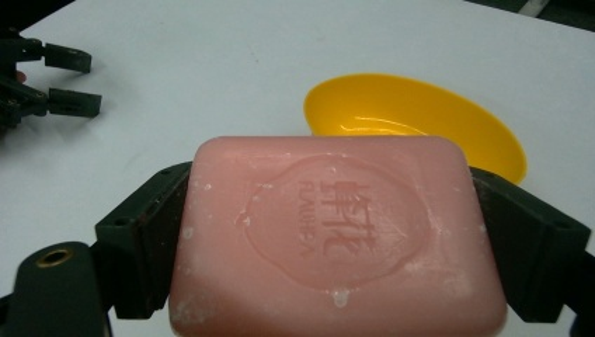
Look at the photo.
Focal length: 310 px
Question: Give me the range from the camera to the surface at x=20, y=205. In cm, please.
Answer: 25.5 cm.

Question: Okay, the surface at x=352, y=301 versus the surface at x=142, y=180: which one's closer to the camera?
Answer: The surface at x=352, y=301.

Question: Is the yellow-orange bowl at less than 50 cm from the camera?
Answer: Yes.

